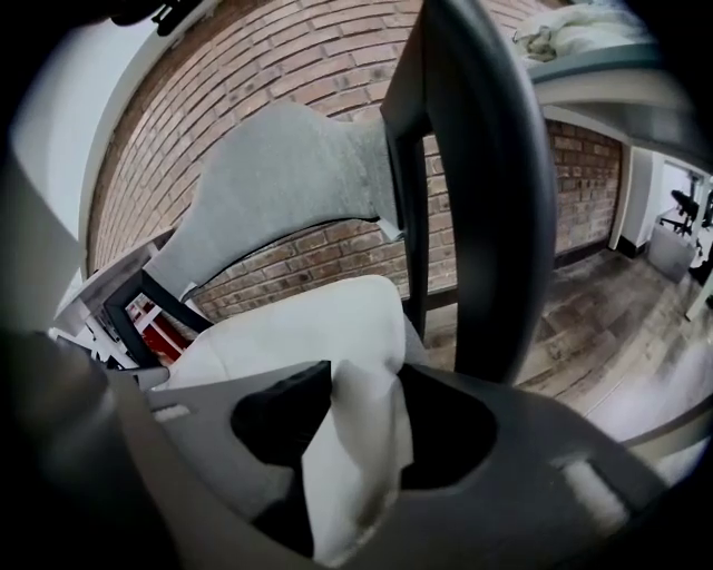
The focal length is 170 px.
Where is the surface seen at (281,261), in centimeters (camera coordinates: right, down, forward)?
(-29.0, -7.8, 59.1)

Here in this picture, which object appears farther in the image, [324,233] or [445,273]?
[445,273]

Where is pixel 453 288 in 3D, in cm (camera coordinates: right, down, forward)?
(39.7, 2.9, 65.2)

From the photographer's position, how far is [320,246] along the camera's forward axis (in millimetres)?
561

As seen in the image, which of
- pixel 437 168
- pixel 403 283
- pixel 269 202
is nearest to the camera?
pixel 269 202

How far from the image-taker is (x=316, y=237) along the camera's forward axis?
1.775 ft

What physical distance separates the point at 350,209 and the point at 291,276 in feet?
1.559

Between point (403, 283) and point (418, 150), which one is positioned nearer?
point (418, 150)

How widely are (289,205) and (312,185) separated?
0.068 meters

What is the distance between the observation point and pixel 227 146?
0.238 m

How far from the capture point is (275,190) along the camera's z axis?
10.93 inches

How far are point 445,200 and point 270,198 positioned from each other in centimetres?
48.5

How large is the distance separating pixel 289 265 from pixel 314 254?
0.377 feet

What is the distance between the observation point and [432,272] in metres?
0.617

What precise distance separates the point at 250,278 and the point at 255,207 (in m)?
0.447

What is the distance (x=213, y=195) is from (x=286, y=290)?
0.459 meters

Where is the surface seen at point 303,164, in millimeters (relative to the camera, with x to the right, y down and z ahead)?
(-92, -195, 237)

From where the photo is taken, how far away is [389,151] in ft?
0.366

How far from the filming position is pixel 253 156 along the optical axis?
24.9 centimetres

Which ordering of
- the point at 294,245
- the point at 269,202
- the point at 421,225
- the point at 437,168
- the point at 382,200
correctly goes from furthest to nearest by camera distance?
the point at 294,245, the point at 437,168, the point at 269,202, the point at 382,200, the point at 421,225

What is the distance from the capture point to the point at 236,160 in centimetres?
25.1

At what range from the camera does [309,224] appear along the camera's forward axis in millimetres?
305

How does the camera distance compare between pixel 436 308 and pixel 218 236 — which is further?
pixel 436 308
